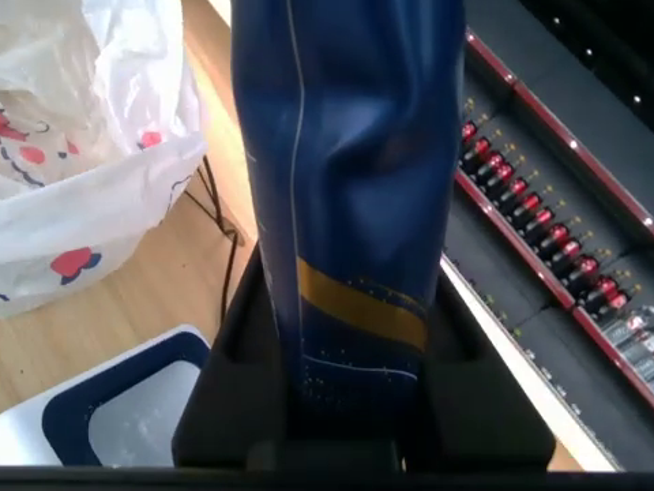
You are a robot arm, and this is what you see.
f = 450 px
<question>Which one is deeper in the image, the scanner @ (102, 416) or the shopping bag @ (21, 150)?</question>
<answer>The shopping bag</answer>
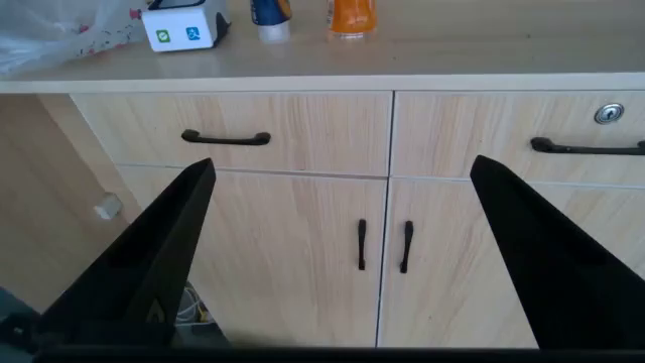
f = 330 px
<question>Which one is deeper in the image, the cupboard doors @ (384, 248) or the black handle @ (225, 138)?</question>
<answer>The cupboard doors</answer>
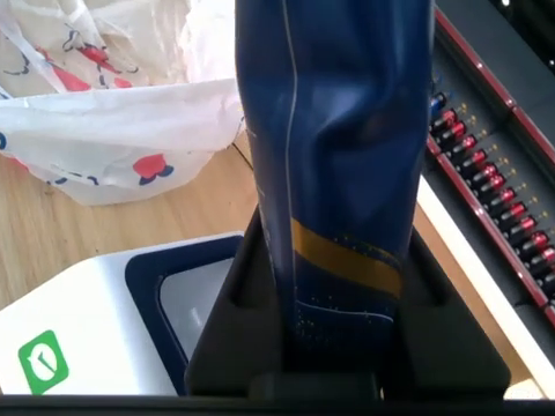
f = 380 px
<question>Which one is deeper in the image, pixel (53, 103) or pixel (21, 229)?</question>
<answer>Pixel (21, 229)</answer>
